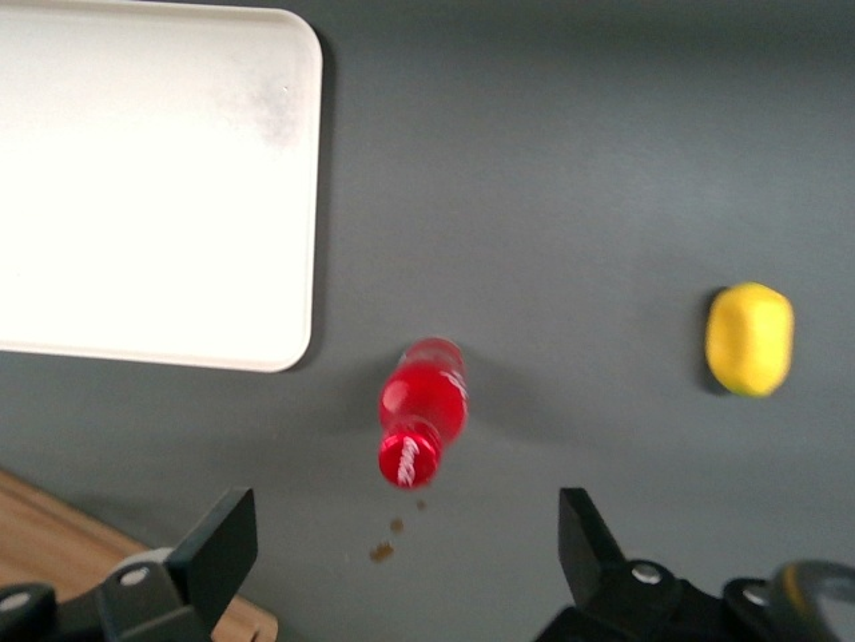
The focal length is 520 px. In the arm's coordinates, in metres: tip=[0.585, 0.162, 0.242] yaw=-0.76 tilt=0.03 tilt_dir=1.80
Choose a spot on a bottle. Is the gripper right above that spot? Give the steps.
Bottle: pixel (422, 397)
Spot straight below the gripper: (419, 412)
Gap right in the picture ≈ 0.001 m
Gap up in the picture ≈ 0.001 m
Picture right, in the arm's axes = (cos(yaw), sin(yaw)) = (cos(-0.76), sin(-0.76)) = (0.725, -0.689)
Picture up, in the arm's axes = (-sin(yaw), cos(yaw)) = (0.689, 0.725)
Move = gap right · picture right + gap up · picture up = 0.001 · (0.725, -0.689) + 0.001 · (0.689, 0.725) = (0.001, 0.000) m
Goal = tip + move = (0.585, 0.162) + (0.001, 0.000) = (0.586, 0.162) m
Distance to move = √(0.001² + 0.000²) = 0.001 m
Lined up (within 0.02 m)? 0.001 < 0.02, so yes
